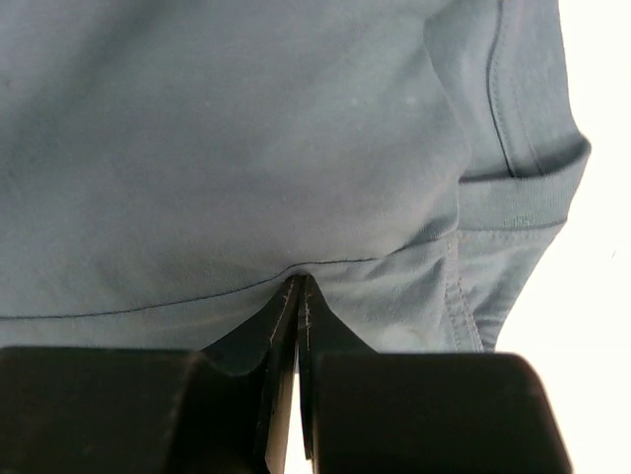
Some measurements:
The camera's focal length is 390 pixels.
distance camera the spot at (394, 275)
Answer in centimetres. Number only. 15.3
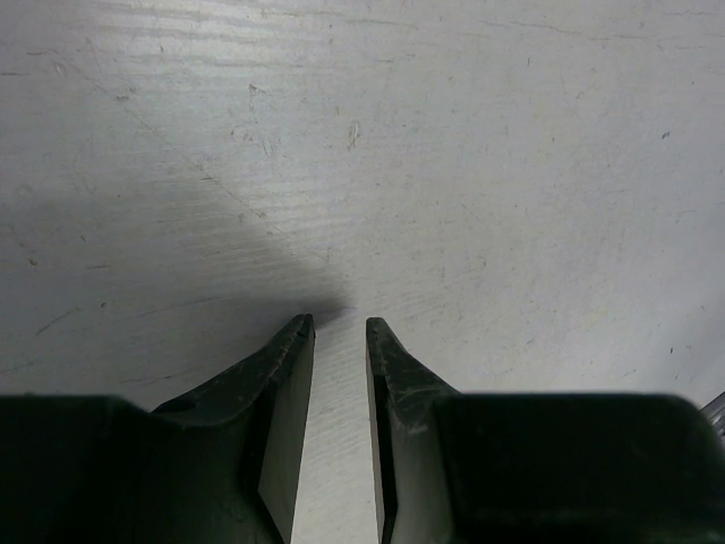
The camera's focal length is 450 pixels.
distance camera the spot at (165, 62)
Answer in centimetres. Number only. 9.9
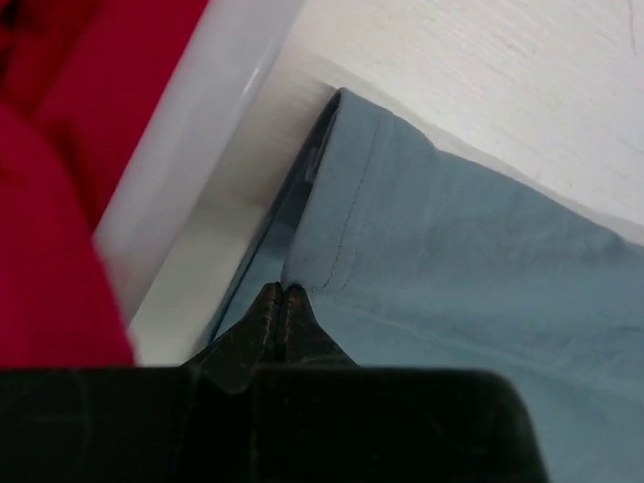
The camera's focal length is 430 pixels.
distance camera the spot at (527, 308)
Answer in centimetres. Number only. 21.5
